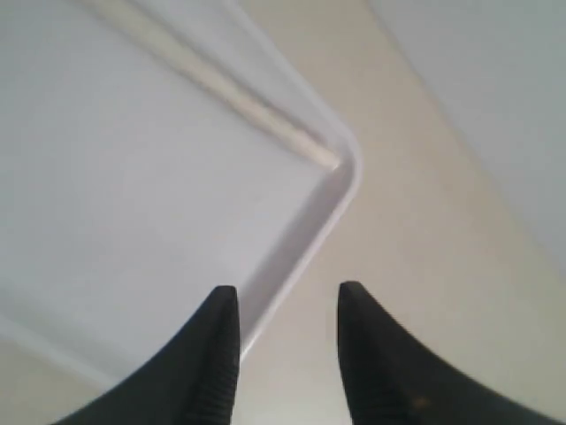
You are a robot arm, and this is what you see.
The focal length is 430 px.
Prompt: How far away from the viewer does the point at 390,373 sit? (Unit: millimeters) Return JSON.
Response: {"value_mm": 75}

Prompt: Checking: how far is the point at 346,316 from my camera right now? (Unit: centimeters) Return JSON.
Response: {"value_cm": 10.4}

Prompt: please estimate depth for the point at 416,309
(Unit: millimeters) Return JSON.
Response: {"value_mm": 305}

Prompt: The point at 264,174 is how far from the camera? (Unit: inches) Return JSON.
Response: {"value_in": 9.6}

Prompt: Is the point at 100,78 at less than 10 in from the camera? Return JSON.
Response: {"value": true}

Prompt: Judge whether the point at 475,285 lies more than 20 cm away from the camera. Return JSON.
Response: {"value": true}

